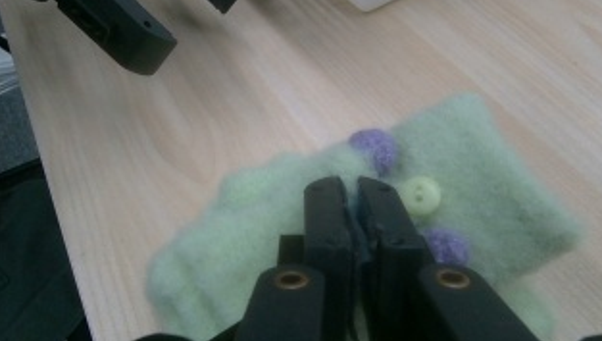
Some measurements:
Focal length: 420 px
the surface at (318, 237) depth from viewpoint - 0.080 m
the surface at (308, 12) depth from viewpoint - 0.232 m
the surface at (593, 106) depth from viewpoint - 0.181 m
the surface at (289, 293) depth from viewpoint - 0.067 m
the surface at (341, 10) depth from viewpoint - 0.230 m
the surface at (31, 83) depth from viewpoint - 0.224 m
